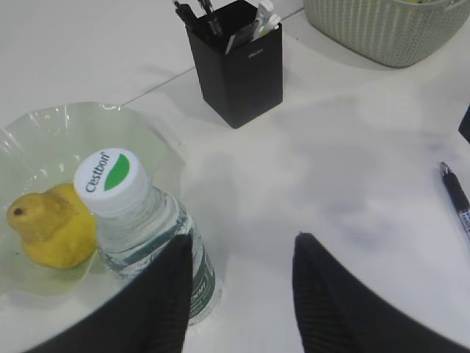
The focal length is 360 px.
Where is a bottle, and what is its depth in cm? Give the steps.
Location: (143, 229)
Endpoints: (112, 268), (181, 203)
Span in pixels = sqrt((181 - 112)**2 + (268 - 203)**2) = 95 px
True span ~ 5.3 cm
Depth = focal length * true span / span in pixels = 360 * 5.3 / 95 = 20.1 cm
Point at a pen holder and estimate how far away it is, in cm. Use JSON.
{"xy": [239, 70], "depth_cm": 36.7}
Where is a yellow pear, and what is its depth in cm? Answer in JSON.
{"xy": [51, 224], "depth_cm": 29.4}
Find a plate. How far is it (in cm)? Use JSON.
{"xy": [44, 140], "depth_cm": 40.2}
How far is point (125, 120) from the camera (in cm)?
38.6
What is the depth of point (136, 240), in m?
0.194
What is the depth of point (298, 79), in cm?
46.8
